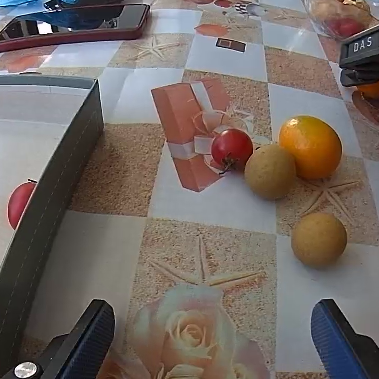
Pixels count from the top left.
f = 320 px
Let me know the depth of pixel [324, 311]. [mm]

98 mm

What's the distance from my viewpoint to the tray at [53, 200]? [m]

0.134 m

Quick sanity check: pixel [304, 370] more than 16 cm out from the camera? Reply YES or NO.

NO

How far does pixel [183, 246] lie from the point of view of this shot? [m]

0.143 m

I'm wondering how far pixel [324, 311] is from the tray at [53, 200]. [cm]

12.0 cm

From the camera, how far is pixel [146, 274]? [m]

0.135 m

